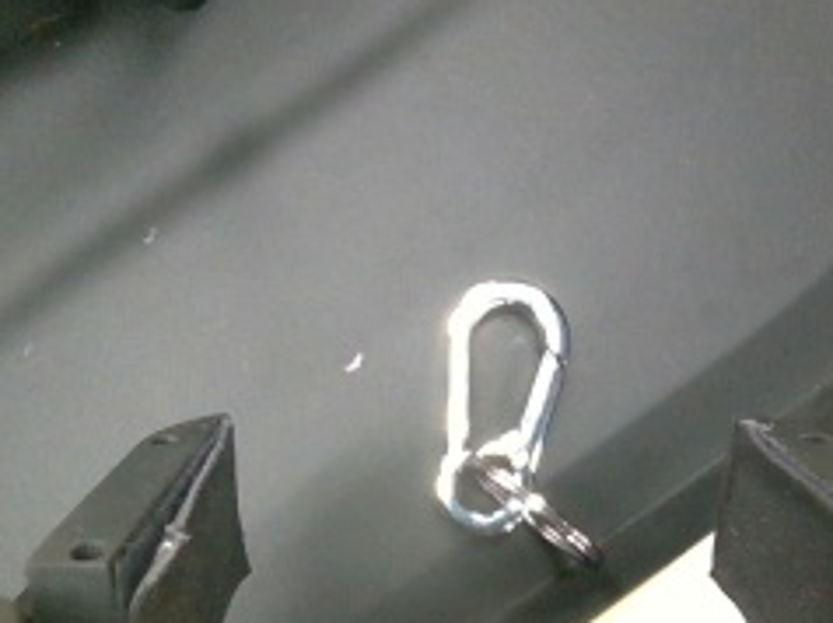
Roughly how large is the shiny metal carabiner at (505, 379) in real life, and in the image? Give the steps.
Actual size: about 4.9 cm
Edge pixels: (492, 534), (513, 286)
Size in pixels = sqrt((513 - 492)^2 + (534 - 286)^2) = 249 px
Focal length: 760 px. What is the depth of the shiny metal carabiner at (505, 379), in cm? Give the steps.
Distance = focal length * actual size / size in pixels = 760 * 4.9 / 249 = 15.0 cm
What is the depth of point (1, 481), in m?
0.148
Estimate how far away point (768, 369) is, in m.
0.151
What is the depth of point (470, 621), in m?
0.147
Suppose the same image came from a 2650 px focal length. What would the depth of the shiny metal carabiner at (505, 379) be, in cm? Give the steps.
Distance = focal length * actual size / size in pixels = 2650 * 4.9 / 249 = 52.1 cm
